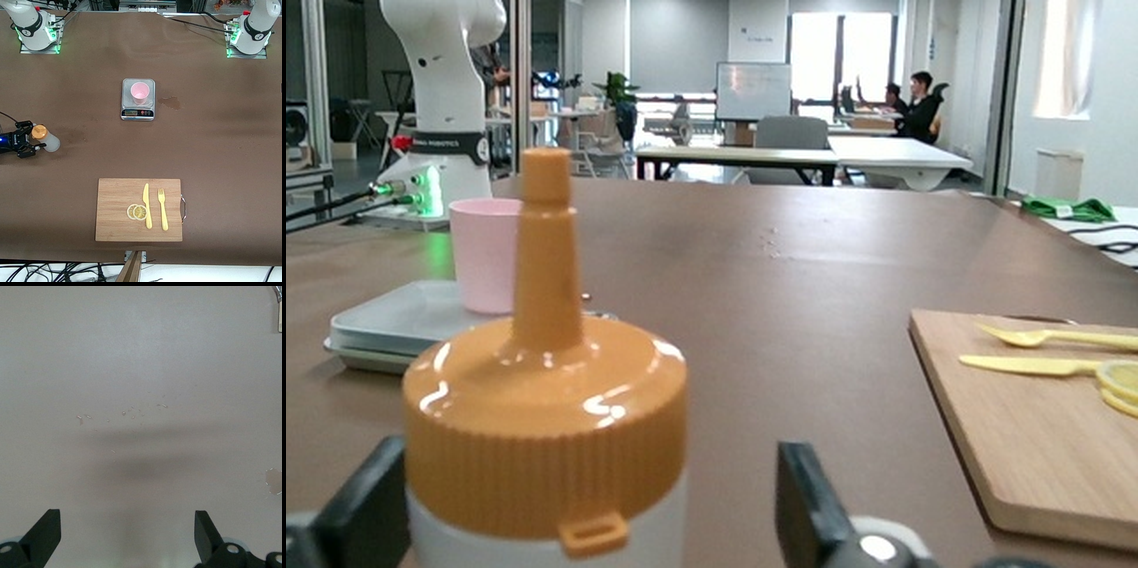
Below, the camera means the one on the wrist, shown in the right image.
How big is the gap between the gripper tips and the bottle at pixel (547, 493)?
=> approx. 4.9 centimetres
